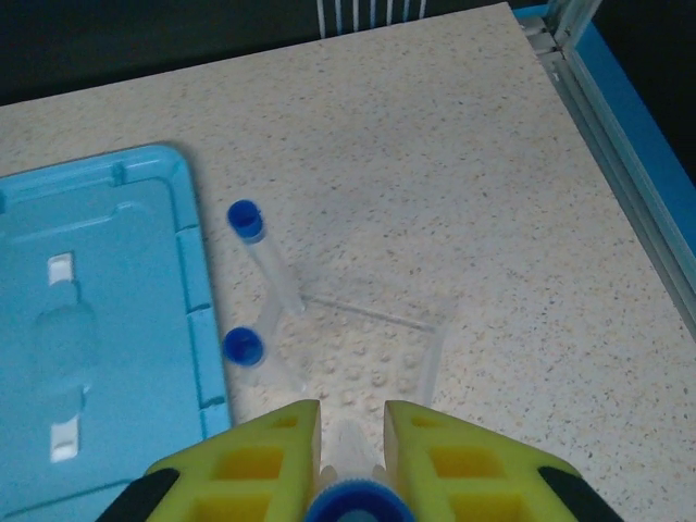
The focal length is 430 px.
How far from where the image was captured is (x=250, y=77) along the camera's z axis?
436mm

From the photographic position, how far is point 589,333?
1.099ft

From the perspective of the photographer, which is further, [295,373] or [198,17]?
[198,17]

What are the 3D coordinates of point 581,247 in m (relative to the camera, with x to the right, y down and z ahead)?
(0.198, -0.015, 0.362)

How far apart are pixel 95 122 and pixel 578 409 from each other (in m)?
0.502

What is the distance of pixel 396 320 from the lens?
1.121 ft

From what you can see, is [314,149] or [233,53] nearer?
[314,149]

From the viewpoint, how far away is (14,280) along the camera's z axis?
35.5 cm

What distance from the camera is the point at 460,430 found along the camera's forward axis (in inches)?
2.93

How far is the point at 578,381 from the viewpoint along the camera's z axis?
0.322 m

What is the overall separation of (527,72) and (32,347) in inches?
20.37

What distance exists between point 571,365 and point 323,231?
22.6 cm

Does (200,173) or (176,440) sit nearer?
(176,440)

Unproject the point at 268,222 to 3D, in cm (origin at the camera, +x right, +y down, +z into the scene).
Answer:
(-7.2, -3.8, 37.6)

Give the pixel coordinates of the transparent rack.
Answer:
(375, 348)

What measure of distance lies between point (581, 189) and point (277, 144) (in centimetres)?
28.3

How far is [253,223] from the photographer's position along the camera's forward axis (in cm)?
19.4

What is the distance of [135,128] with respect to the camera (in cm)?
41.6
